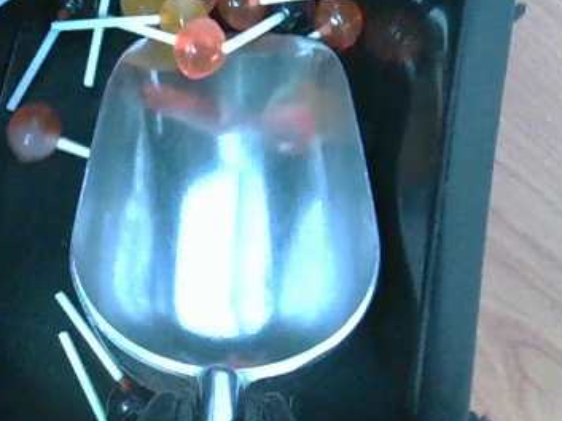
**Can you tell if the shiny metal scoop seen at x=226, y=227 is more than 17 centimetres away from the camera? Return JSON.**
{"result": false}

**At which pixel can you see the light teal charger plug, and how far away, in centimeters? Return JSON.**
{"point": null, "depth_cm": null}

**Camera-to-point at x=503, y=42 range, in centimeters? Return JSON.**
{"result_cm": 11.3}

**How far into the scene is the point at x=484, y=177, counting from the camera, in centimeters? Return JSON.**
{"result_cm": 10.8}

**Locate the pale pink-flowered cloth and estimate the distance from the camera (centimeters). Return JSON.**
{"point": null, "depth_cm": null}

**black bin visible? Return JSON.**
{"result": true}

